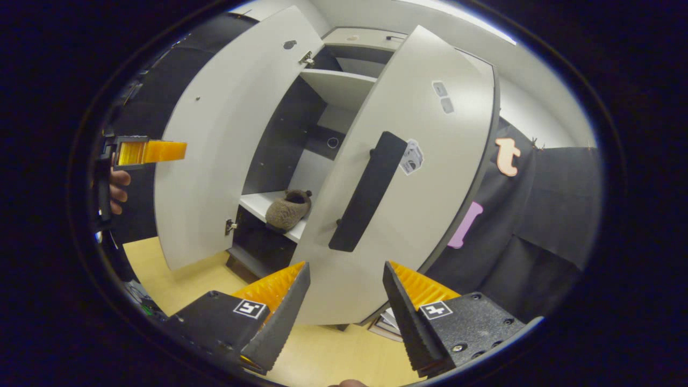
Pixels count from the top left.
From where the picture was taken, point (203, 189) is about 286mm away.
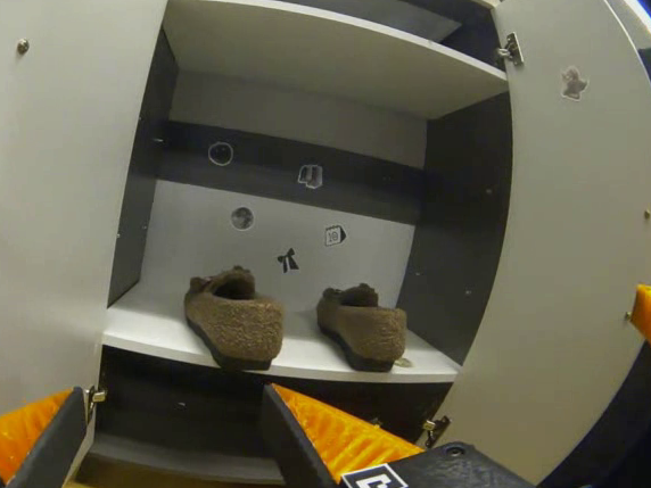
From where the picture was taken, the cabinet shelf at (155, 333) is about 363mm away.
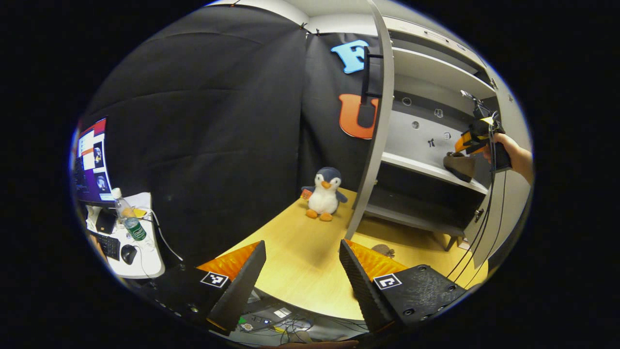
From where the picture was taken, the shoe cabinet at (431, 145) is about 506mm away.
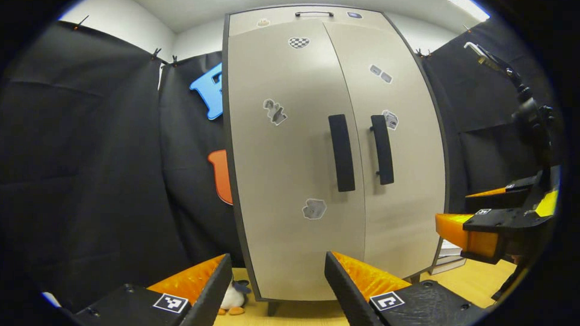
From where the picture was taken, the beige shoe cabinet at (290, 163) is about 339mm away.
